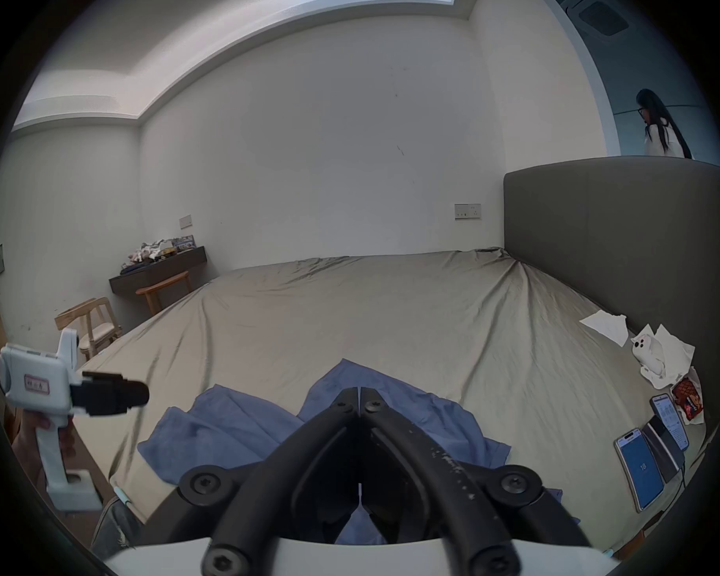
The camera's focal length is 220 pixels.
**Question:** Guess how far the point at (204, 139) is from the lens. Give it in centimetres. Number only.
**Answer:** 123.8

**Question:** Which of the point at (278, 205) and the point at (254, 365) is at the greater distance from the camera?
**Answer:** point at (278, 205)

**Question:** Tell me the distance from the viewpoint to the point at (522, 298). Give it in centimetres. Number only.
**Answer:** 61.6

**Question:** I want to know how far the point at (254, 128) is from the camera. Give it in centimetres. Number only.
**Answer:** 119.7

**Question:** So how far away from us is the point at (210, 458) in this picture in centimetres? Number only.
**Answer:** 23.0

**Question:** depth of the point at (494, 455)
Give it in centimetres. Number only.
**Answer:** 20.7

